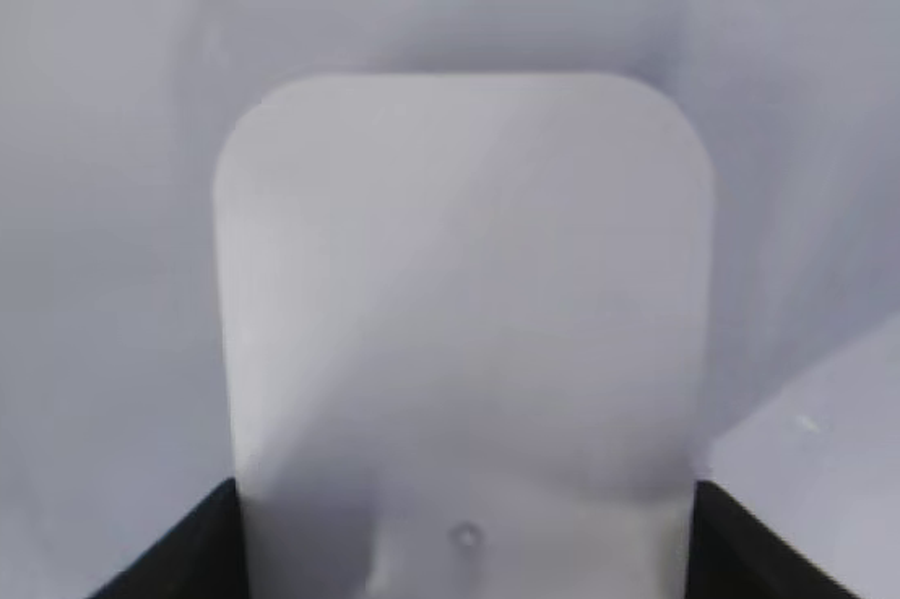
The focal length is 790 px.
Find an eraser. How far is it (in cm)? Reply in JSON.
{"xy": [462, 357], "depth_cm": 10.3}
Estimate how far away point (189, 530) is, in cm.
9.9
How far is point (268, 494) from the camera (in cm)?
10.7
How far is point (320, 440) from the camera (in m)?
0.105
